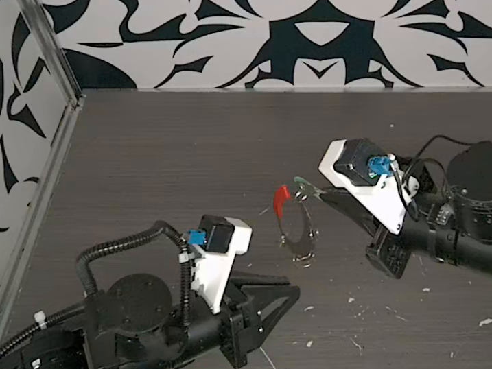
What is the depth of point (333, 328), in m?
0.875
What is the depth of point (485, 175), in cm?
36.6
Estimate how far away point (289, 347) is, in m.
0.857
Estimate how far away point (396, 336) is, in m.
0.870
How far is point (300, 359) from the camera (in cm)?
84.8
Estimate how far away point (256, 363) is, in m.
0.845
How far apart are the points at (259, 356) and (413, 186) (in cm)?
51.8
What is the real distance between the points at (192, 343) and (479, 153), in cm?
33.1
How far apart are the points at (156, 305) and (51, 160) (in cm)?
85.4
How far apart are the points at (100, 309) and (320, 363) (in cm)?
50.1
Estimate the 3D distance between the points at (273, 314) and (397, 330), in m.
0.384
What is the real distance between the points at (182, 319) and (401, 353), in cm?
48.8
